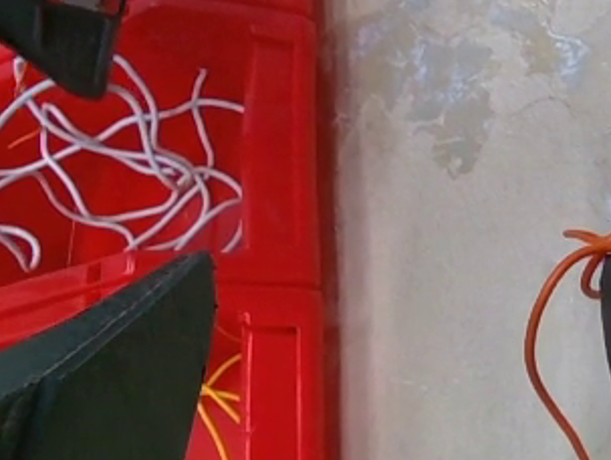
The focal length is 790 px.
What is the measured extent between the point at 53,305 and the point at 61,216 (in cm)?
13.1

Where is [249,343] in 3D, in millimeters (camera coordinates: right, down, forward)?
(-19, 39, 286)

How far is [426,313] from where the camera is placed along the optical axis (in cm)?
29.9

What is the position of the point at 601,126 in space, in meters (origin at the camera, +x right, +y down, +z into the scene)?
(0.108, -0.038, 0.275)

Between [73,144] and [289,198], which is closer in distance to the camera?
[289,198]

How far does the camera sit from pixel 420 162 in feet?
1.046

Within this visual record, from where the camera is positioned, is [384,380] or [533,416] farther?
[384,380]

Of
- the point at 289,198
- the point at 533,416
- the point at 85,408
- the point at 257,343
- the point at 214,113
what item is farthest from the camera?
the point at 214,113

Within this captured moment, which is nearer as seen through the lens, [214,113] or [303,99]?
[303,99]

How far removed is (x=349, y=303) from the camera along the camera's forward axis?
0.321 m

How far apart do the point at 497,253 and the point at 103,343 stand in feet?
0.666

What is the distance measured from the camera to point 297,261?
29.9cm

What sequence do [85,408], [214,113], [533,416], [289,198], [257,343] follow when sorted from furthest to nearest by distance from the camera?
1. [214,113]
2. [289,198]
3. [257,343]
4. [533,416]
5. [85,408]

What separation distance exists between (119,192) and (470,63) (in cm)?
18.9

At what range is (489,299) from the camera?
0.933 feet

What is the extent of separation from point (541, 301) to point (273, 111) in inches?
5.08

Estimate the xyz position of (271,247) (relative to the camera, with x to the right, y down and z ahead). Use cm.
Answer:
(-1.2, 0.6, 29.8)

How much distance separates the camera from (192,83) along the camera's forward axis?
1.210 feet

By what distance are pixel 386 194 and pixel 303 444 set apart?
10.4cm

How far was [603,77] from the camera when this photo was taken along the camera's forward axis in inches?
10.98

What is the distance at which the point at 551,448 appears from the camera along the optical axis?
0.257m

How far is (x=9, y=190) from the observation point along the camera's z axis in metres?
0.402

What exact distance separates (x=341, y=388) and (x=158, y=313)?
7.70 inches
